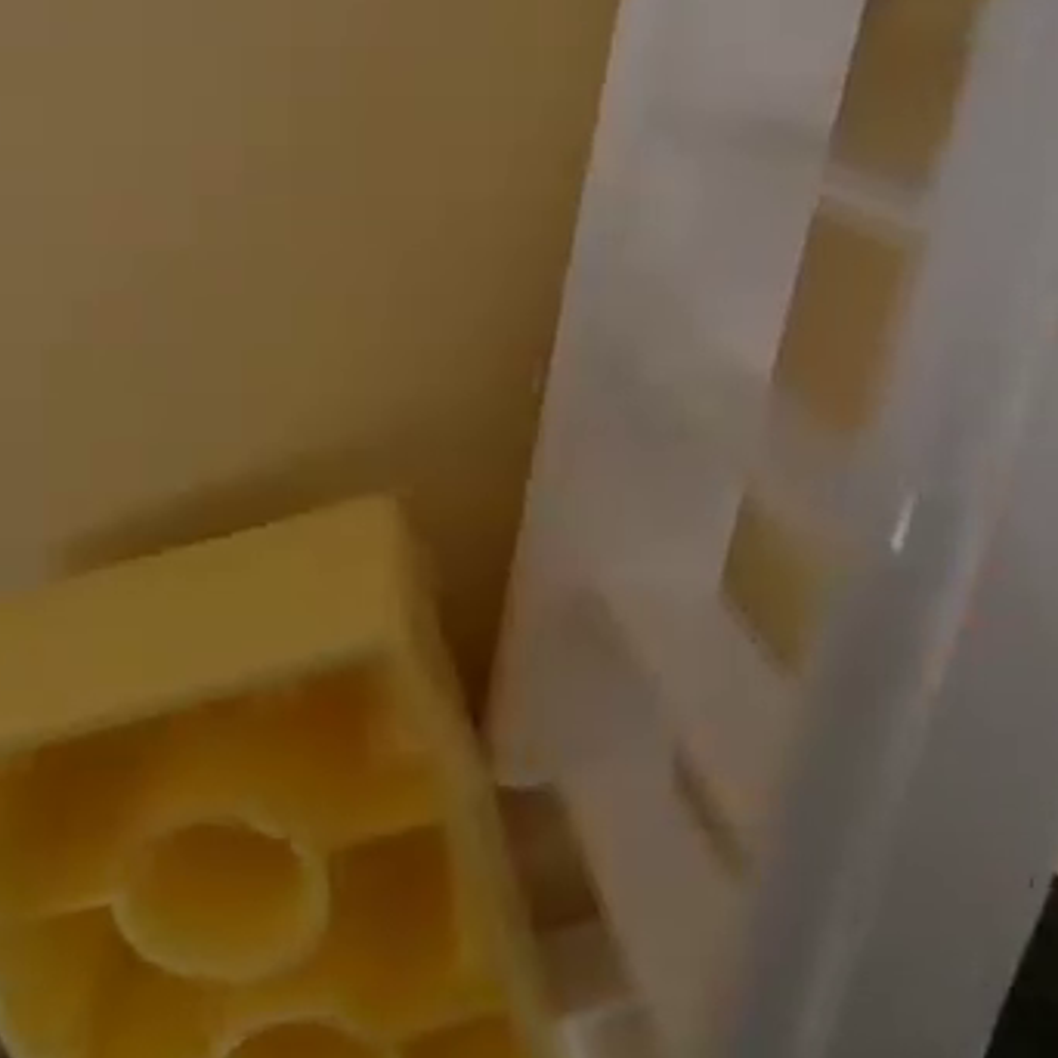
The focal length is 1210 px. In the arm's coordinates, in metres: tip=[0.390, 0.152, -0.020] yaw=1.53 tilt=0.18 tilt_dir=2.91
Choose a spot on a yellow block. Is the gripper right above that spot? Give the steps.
Yellow block: pixel (230, 886)
Where the gripper would land: (422, 843)
Error right in the image ~ -0.012 m
Error up in the image ~ 0.013 m, ignoring height (the point only appears below the landing spot because of the viewpoint)
Image right, in the arm's axes = (cos(yaw), sin(yaw)) = (cos(1.53), sin(1.53)) = (0.041, 0.999)
Image up, in the arm's axes = (-sin(yaw), cos(yaw)) = (-0.999, 0.041)
Move = error right * image right + error up * image up = -0.012 * (0.041, 0.999) + 0.013 * (-0.999, 0.041) = (-0.013, -0.011) m
New position = tip + move = (0.390, 0.152) + (-0.013, -0.011) = (0.377, 0.141) m
Length of the move = sqrt((-0.013)**2 + (-0.011)**2) = 0.017 m
Lined up (within 0.02 m)? 0.017 < 0.02, so yes
